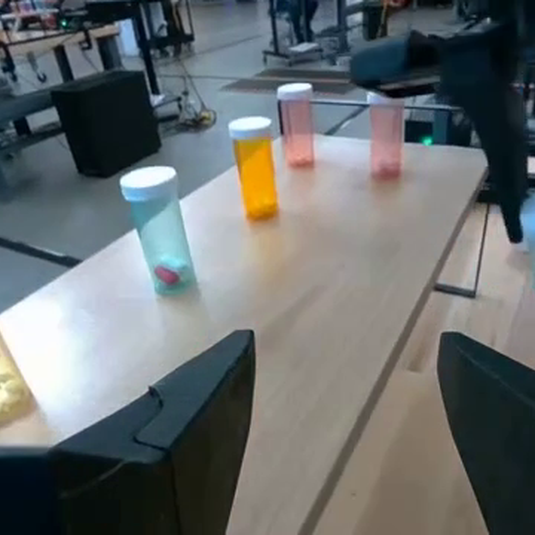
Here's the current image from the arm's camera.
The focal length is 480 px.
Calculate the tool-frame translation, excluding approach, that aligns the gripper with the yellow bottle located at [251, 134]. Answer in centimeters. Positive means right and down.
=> [-4.7, -3.4]
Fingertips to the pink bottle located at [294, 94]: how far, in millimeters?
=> 300
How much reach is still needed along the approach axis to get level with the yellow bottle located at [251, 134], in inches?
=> 8.0
